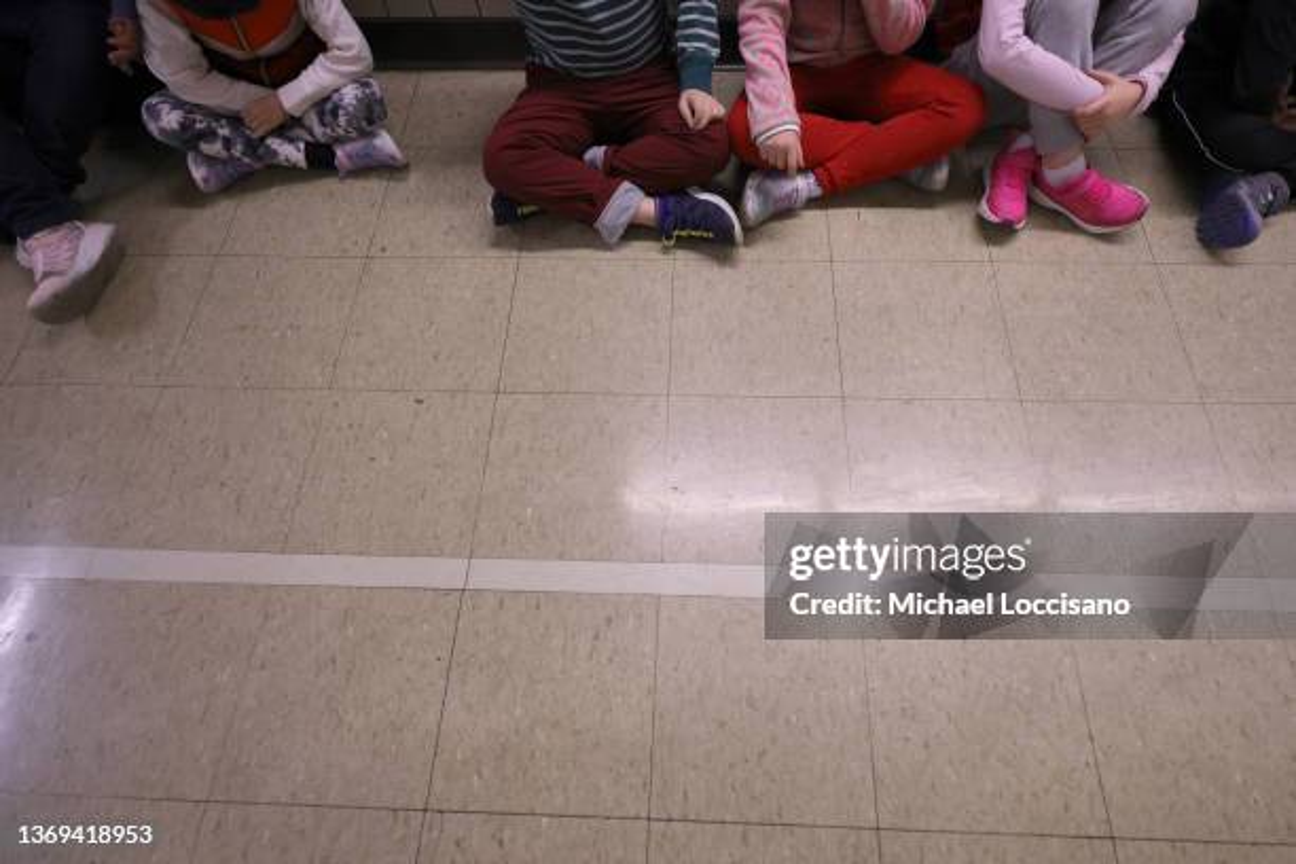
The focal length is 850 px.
<question>What's the camera's distance to the red sweatpant at <871, 119>?</question>
<answer>1.64 meters</answer>
<question>Is the black sneaker at <697, 219> more than 0.05 meters wide, edge to edge? (yes/no)</question>
<answer>yes</answer>
<question>Depth estimate for the black sneaker at <697, 219>, please.</question>
<answer>1.58 meters</answer>
<question>How far away does the pink sneaker at <1093, 202> sit from the point where this was shot?</question>
<answer>1.57 meters</answer>
